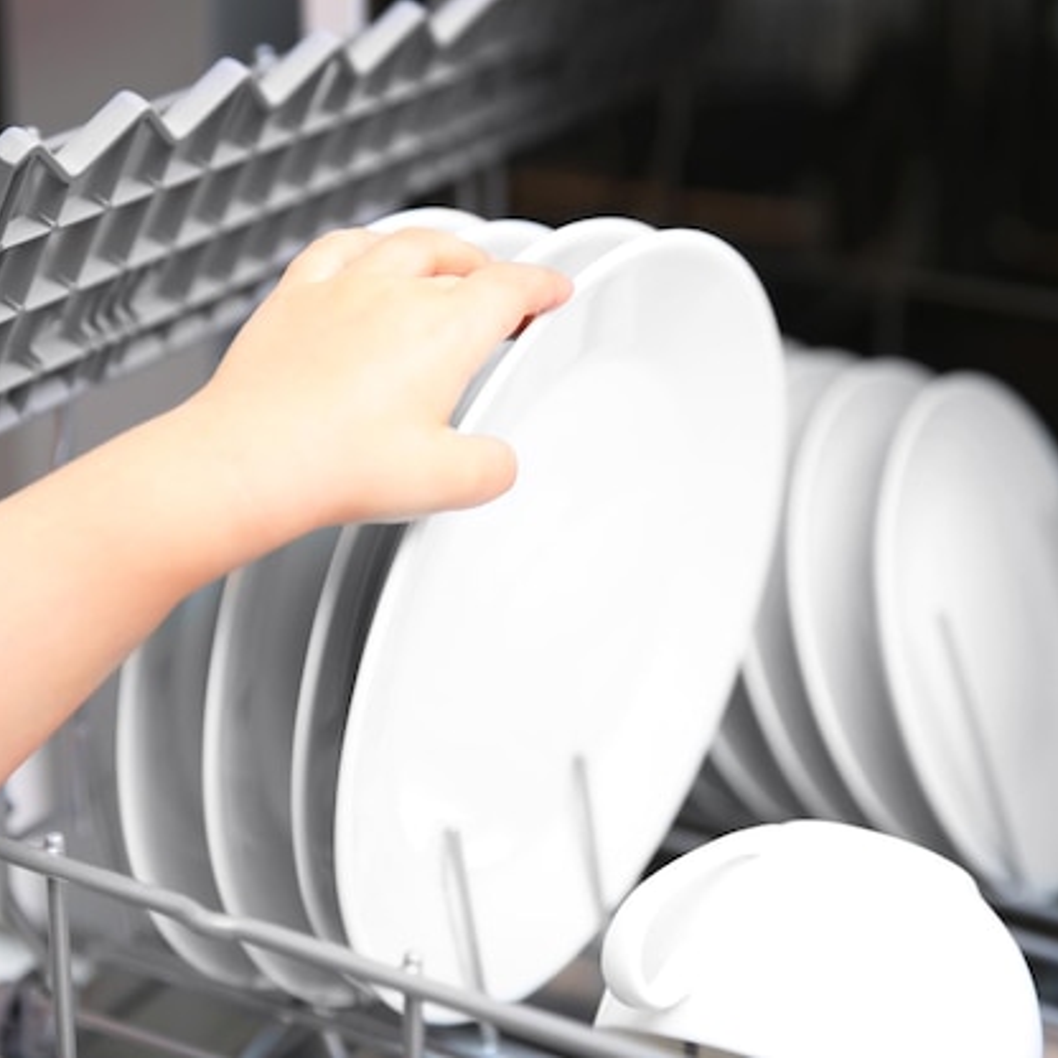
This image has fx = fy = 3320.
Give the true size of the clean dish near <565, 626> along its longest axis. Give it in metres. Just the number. 0.245
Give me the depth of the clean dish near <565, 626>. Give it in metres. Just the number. 0.993
